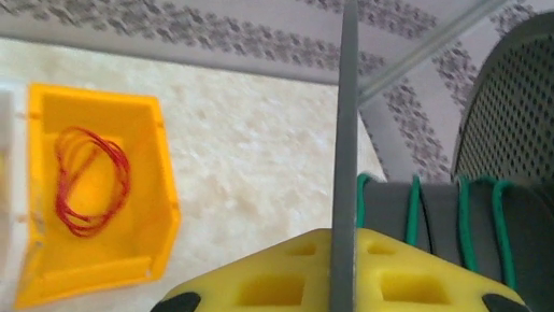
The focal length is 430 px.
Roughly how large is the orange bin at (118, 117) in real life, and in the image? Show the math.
Physical span ~ 17.9 cm
Edge pixels: (96, 289), (108, 94)
Apparent span = sqrt((108 - 96)**2 + (289 - 94)**2) = 195 px
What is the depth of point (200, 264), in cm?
47.5
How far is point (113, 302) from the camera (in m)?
0.397
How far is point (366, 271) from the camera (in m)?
0.072
